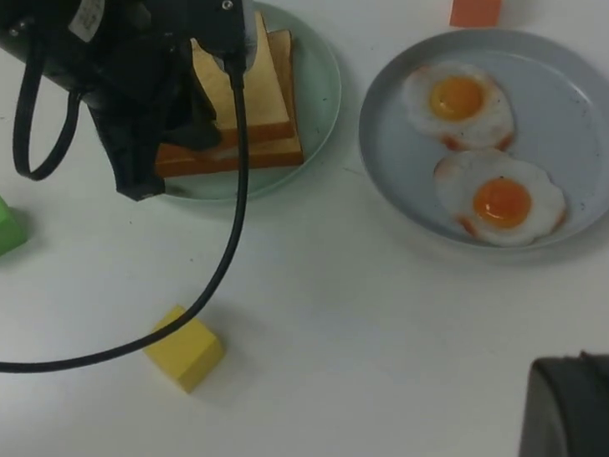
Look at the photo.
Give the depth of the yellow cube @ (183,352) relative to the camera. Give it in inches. Maybe 17.7 inches.
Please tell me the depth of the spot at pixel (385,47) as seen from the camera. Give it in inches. Depth: 23.9 inches.
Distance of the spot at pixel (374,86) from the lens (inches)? It's 22.2 inches away.
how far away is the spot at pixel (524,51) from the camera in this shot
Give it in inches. Approximately 23.0 inches.
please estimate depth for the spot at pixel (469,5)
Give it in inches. It's roughly 23.1 inches from the lens.
